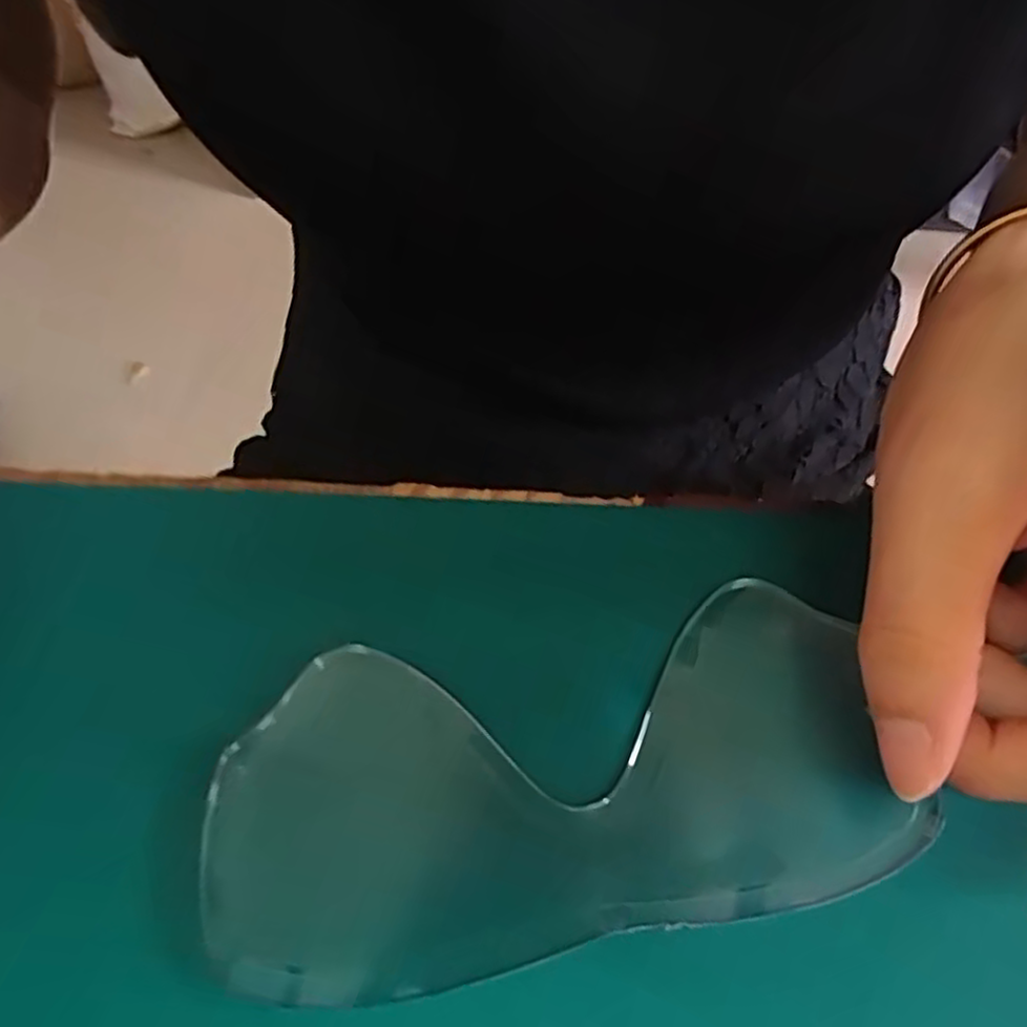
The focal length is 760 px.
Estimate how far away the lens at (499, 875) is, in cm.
14.9
